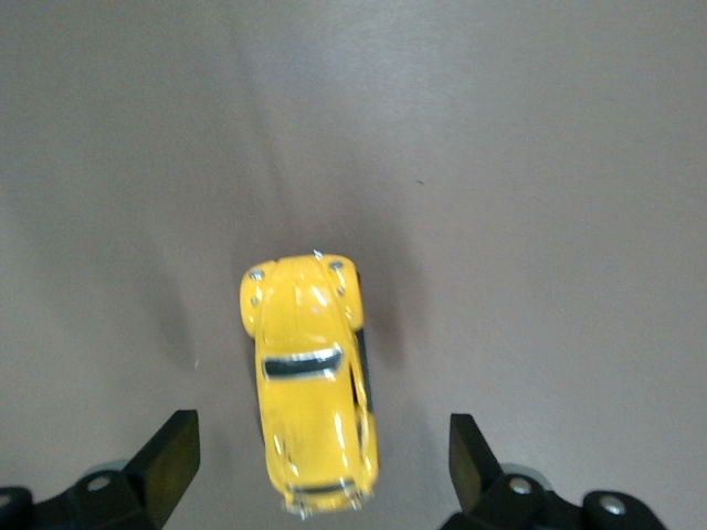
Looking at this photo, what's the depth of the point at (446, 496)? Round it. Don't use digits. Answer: eight inches
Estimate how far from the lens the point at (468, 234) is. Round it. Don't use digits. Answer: seven inches
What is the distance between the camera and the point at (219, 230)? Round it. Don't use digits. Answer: seven inches
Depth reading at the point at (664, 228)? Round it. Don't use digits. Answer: seven inches
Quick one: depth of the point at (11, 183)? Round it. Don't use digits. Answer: seven inches
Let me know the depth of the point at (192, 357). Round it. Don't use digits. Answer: seven inches
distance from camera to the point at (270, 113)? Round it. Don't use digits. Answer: seven inches
